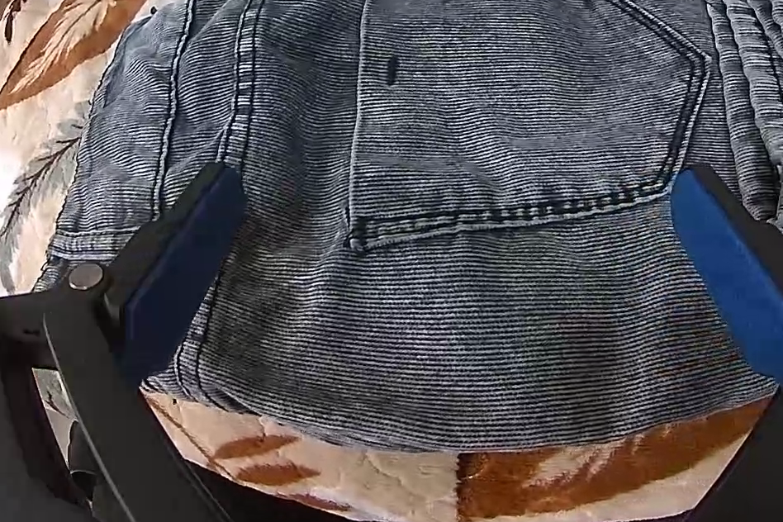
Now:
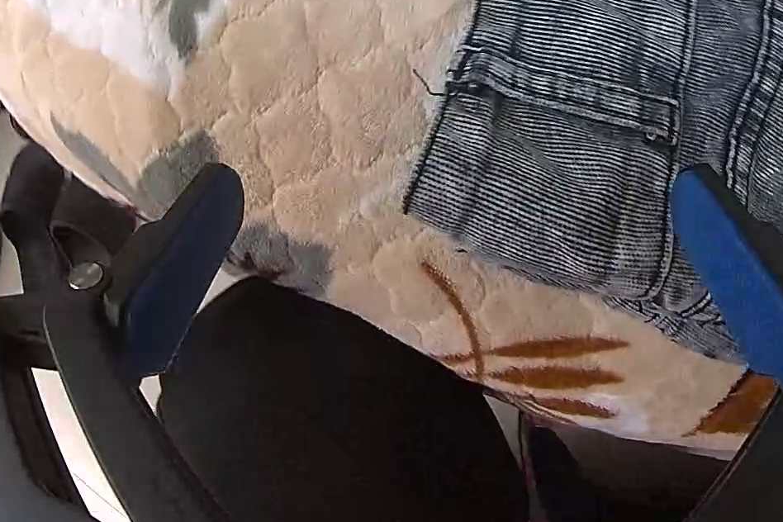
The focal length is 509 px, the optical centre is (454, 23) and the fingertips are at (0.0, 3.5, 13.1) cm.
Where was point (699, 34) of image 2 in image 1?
[175, 160]
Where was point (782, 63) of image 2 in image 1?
[242, 152]
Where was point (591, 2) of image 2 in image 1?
[103, 174]
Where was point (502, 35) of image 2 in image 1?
[67, 218]
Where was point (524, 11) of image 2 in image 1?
[79, 196]
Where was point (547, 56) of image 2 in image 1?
[84, 222]
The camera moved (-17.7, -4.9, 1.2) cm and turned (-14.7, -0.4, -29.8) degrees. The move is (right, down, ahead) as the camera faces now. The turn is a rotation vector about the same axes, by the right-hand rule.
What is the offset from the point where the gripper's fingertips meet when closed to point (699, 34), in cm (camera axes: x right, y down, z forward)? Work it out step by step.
Match in image 1: (175, 160)
Lens distortion: too large to triangulate
Depth ≈ 14.5 cm
Right of the camera ≈ 7.6 cm
Down from the camera ≈ 0.3 cm
Offset = (right, down, depth) − fingertips = (7.6, 0.3, 14.5) − (0.0, 3.5, 13.1) = (7.6, -3.2, 1.4) cm
Between the fingers? no
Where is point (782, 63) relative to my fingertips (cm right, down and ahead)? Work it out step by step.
Match in image 1: (242, 152)
Lens distortion: too large to triangulate
Depth ≈ 14.5 cm
Right of the camera ≈ 11.1 cm
Down from the camera ≈ 1.3 cm
Offset = (right, down, depth) − fingertips = (11.1, 1.3, 14.5) − (0.0, 3.5, 13.1) = (11.1, -2.2, 1.4) cm
Between the fingers? no
